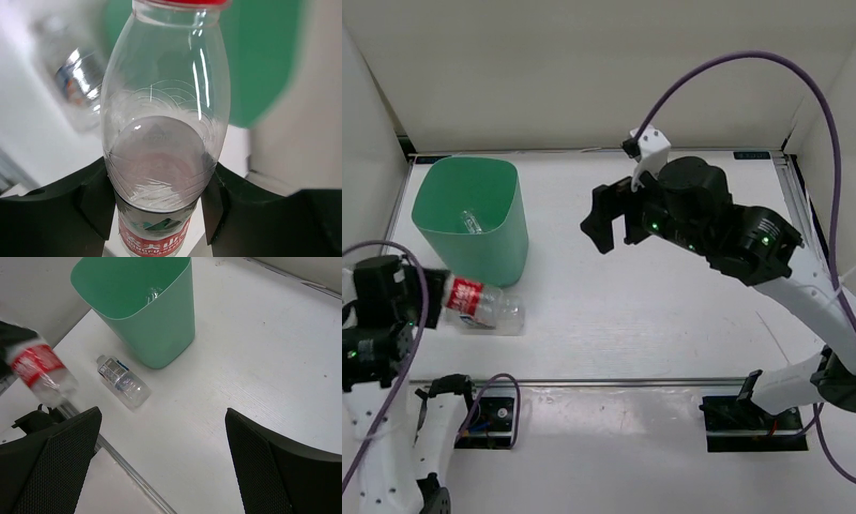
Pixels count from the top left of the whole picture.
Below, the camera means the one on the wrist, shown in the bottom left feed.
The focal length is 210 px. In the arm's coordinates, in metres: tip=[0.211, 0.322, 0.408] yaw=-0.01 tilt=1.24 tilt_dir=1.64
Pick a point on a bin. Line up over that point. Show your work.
Bin: at (160, 337)
Where the gripper would land: (202, 448)
Error right in the image ≈ -0.071 m
Error up in the image ≈ 0.225 m
Image right, in the arm's axes = (cos(yaw), sin(yaw)) = (cos(-0.01), sin(-0.01)) = (1.000, -0.010)
Image up, in the arm's axes = (-sin(yaw), cos(yaw)) = (0.010, 1.000)
Move = error right · image right + error up · image up = -0.071 · (1.000, -0.010) + 0.225 · (0.010, 1.000) = (-0.069, 0.226) m
Target = tip + move = (0.211, 0.322) + (-0.069, 0.226) = (0.142, 0.548) m
Length of the move = √((-0.069)² + 0.226²) = 0.236 m
Lined up already (within 0.02 m)? 0.236 ≥ 0.02, so no
